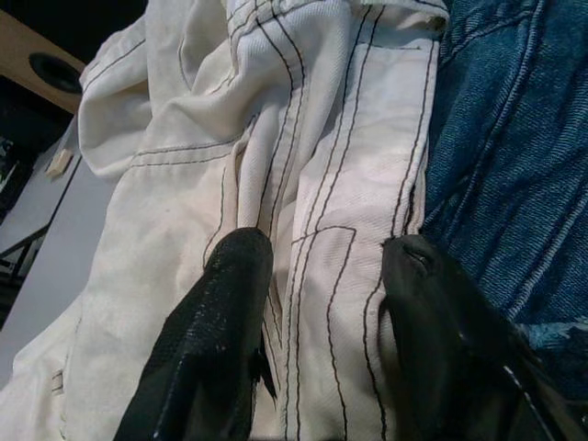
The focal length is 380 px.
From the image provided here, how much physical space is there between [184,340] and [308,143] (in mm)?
93

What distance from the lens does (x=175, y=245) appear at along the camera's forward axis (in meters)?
0.155

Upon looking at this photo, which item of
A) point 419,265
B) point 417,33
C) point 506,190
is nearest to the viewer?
point 419,265

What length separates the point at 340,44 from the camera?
0.130m

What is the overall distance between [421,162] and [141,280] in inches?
4.68

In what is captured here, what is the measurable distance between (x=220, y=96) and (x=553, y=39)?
0.117 m

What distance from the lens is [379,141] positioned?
0.124m

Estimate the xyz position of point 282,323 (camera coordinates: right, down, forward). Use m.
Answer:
(-0.004, 0.030, 0.110)

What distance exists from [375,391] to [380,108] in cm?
9.1

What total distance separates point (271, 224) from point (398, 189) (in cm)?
5.2

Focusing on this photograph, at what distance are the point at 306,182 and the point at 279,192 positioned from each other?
1.7 cm

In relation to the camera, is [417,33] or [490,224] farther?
[417,33]

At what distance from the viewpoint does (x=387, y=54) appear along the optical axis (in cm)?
13.8

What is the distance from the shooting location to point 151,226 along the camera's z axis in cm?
16.8

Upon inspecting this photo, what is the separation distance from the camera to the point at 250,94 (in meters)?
0.151

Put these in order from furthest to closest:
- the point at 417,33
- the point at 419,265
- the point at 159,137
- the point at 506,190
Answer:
the point at 159,137 → the point at 417,33 → the point at 506,190 → the point at 419,265

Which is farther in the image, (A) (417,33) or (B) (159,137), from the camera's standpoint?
(B) (159,137)

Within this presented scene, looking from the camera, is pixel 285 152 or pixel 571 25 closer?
pixel 571 25

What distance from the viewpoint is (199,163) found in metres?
0.174

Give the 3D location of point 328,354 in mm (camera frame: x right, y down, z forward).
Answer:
(8, 33, 93)

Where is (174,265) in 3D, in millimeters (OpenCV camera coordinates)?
(-50, 18, 152)

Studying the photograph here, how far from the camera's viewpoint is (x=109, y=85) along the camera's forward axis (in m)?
0.272

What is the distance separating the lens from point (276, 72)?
142 millimetres
